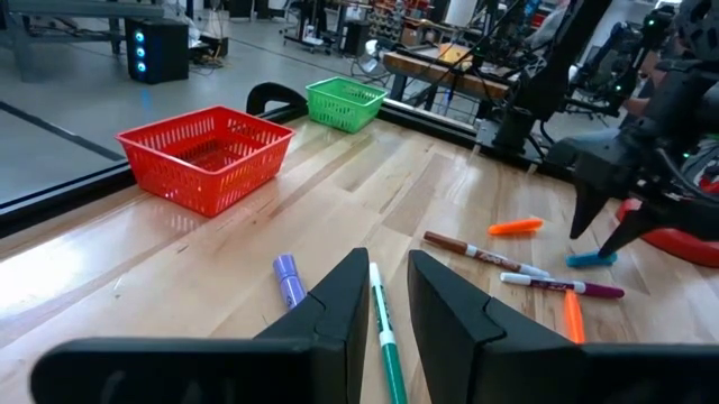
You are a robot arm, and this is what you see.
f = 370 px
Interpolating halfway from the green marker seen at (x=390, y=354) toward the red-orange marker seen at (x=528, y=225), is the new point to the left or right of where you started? Right
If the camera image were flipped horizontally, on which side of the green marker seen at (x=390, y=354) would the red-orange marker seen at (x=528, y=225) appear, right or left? Left
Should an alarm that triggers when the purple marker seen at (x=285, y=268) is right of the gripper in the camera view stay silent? Yes
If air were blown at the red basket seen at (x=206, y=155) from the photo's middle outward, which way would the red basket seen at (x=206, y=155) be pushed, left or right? Left
